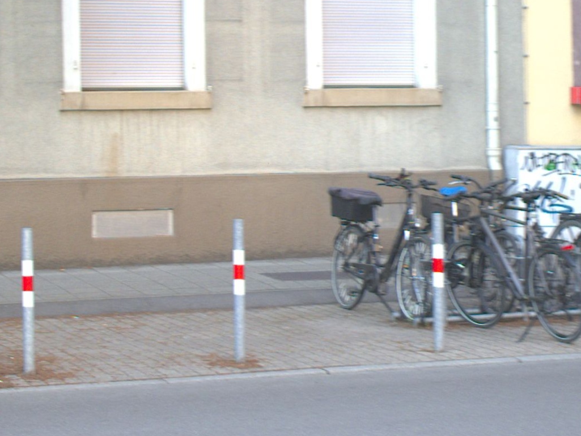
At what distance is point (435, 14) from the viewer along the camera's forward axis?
20184mm

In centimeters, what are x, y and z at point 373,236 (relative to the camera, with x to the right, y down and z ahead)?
(70, 16, 1640)

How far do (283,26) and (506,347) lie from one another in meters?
6.63

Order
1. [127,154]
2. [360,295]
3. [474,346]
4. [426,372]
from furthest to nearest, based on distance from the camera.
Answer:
[127,154] → [360,295] → [474,346] → [426,372]

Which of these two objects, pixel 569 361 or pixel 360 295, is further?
pixel 360 295

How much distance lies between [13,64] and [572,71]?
6001 mm

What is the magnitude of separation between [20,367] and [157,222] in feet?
20.8

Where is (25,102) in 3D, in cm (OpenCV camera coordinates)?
(-256, -110, 1870)

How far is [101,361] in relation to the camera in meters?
13.3

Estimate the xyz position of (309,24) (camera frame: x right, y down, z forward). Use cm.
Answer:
(19, -194, 1960)

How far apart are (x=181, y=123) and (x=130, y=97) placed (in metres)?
0.57

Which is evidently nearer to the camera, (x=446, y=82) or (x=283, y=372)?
(x=283, y=372)

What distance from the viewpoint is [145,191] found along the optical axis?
19099mm

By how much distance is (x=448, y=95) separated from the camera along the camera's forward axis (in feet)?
65.9

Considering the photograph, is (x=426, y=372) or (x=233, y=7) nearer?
(x=426, y=372)

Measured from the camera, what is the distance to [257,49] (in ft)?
63.7

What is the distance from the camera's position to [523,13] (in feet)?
66.9

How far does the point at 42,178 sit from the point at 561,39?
5774 millimetres

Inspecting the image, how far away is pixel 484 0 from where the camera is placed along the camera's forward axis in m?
20.2

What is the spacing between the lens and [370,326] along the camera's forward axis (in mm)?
15286

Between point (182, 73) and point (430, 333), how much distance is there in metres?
5.55

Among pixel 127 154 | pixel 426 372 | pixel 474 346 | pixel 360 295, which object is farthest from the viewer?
pixel 127 154

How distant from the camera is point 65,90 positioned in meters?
18.8
